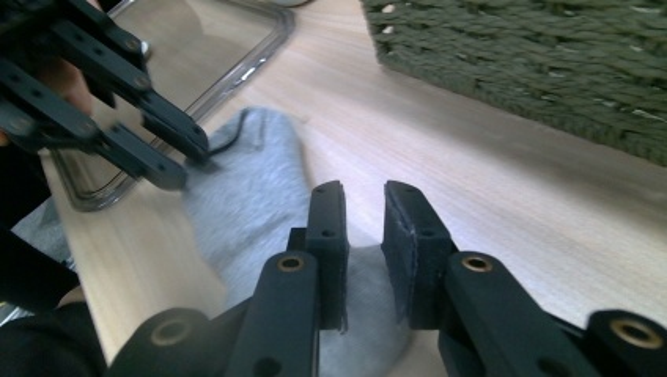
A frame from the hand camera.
1. Could you estimate how far point (x=637, y=250) is from the camera? (in cm)
11
2. From this vantage point, how far off is point (x=392, y=358)? (in cm)
10
3. Which one is closer up, point (x=335, y=266) or point (x=386, y=29)?
point (x=335, y=266)
4. What depth would a depth sensor at the camera report for point (x=147, y=168)? (in cm)
16
5. distance from camera to point (x=187, y=280)? (in cm)
16
6. How far is point (x=272, y=190) from me, looking through this camera? (in cm)
15
7. how far away is point (x=386, y=29) from point (x=392, y=358)
(in cm)
15
